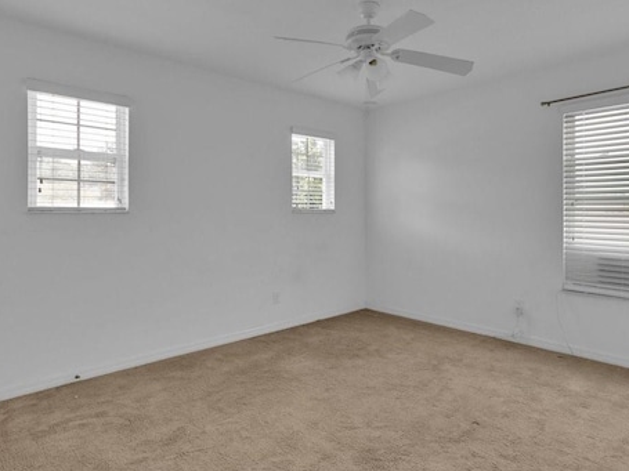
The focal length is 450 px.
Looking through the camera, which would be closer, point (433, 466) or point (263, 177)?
point (433, 466)

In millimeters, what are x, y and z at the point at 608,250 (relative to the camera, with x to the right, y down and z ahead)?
(2406, 126, 3483)

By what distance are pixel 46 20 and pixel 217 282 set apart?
2.41m

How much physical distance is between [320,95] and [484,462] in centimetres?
394

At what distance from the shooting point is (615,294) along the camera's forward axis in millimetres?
3454

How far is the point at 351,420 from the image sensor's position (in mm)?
2756

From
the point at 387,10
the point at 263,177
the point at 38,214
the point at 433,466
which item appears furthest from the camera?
the point at 263,177

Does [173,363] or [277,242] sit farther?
[277,242]

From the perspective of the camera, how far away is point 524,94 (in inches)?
158

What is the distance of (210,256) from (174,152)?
0.99 m

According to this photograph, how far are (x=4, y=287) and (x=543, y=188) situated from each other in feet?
14.0

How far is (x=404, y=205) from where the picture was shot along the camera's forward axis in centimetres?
520

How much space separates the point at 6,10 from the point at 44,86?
49 centimetres

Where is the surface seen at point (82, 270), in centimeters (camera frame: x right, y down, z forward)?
(-173, 25, 360)

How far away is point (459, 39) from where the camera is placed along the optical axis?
3239 millimetres

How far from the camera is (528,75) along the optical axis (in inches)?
156

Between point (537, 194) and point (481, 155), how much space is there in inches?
27.8

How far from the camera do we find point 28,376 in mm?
3374

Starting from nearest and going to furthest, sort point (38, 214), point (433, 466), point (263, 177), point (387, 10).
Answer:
point (433, 466) < point (387, 10) < point (38, 214) < point (263, 177)

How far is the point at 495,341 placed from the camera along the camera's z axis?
13.9 feet

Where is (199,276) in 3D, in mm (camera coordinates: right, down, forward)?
(-1027, 371, 4250)

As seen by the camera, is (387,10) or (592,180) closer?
(387,10)

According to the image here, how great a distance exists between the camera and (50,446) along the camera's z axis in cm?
260
